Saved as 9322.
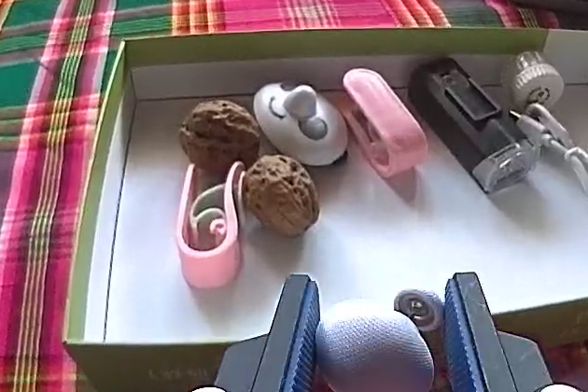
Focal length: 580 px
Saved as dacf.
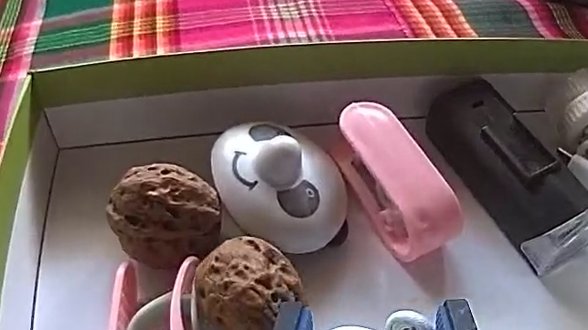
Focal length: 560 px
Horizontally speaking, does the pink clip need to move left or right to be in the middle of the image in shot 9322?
Left
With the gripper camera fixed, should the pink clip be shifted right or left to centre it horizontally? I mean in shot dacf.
Left
